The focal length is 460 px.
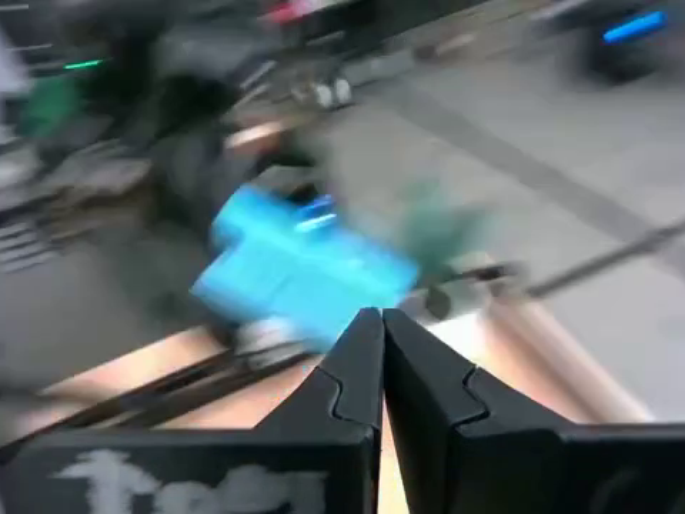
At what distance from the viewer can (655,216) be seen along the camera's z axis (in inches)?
79.64

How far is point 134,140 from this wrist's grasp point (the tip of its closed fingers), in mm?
306

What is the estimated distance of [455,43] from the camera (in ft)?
15.627

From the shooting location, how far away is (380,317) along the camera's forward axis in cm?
9.9

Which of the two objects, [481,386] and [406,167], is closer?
[481,386]

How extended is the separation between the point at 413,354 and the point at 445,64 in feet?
15.458

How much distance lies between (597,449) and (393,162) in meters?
3.108

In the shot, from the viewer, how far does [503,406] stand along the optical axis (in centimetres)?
6.2

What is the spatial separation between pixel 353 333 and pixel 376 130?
11.829ft

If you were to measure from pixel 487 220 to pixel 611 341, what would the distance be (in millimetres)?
893

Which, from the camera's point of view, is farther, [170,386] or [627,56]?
[627,56]

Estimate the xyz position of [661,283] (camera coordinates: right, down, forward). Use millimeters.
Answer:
(1203, 99, 1724)

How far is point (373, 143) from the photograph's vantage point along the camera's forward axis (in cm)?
337.1

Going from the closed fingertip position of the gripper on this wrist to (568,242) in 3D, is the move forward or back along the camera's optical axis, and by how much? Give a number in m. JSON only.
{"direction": "forward", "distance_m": 1.921}

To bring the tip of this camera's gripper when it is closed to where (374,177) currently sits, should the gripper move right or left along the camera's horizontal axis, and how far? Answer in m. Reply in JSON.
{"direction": "right", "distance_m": 0.194}

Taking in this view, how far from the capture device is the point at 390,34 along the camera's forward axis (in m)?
4.505

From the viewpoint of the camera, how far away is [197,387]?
2.202 feet

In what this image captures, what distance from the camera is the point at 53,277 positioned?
8.379 feet

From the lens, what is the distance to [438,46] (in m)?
4.750

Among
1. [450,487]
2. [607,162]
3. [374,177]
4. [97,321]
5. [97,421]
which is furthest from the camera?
[374,177]

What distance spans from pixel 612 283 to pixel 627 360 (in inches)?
15.03

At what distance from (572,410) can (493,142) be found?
106.19 inches

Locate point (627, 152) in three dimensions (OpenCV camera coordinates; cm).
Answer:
(154.5, -56.9, 247.8)

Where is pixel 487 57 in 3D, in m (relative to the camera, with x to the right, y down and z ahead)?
(1.330, -1.827, 4.206)

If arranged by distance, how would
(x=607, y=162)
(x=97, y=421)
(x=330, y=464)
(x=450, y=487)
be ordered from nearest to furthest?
(x=330, y=464) < (x=450, y=487) < (x=97, y=421) < (x=607, y=162)

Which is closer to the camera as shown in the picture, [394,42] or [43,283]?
[43,283]

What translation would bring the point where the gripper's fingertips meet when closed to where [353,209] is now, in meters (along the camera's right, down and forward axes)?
(0.052, -0.297, 2.598)
